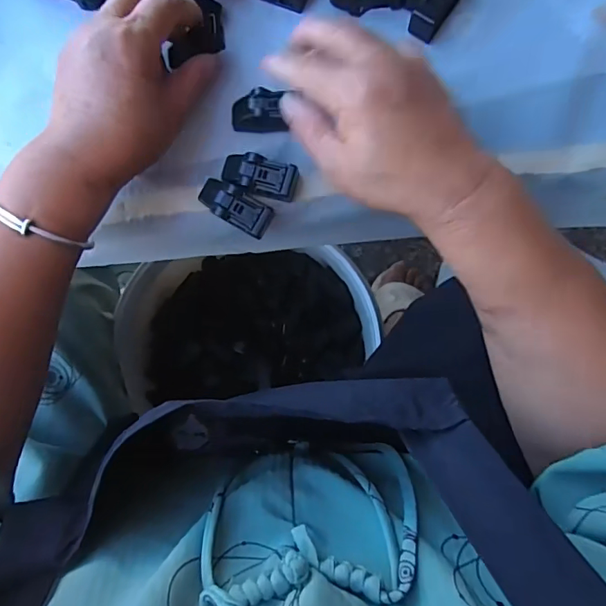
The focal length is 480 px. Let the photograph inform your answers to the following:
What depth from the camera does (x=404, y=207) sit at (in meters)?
0.260

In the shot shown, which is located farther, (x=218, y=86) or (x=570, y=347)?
(x=218, y=86)

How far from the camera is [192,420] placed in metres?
0.296

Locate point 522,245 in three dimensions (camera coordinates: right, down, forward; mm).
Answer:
(113, -31, 249)

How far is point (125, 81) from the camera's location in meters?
0.255

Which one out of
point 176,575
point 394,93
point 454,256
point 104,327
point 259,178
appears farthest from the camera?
point 104,327

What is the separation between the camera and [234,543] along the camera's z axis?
0.729 feet

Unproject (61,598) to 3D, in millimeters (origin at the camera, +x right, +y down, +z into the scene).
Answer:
(-98, 118, 195)

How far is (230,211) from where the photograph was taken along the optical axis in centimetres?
30.0

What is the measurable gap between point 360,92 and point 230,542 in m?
0.226

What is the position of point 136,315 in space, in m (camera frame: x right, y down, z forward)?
(-0.193, 0.013, 0.544)

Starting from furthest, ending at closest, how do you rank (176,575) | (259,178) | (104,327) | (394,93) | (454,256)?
(104,327) > (259,178) > (454,256) > (394,93) > (176,575)

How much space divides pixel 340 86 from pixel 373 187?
56 mm

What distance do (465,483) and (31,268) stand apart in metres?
0.237

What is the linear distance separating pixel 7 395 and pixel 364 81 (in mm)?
257

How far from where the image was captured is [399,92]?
236 mm

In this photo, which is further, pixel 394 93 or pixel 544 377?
pixel 544 377

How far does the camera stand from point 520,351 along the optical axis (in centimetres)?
27.0

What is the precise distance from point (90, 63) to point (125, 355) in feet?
1.073

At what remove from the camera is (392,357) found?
425 millimetres

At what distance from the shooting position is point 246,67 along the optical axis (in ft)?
1.041

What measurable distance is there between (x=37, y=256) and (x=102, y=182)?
0.054m

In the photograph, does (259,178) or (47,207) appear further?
(259,178)
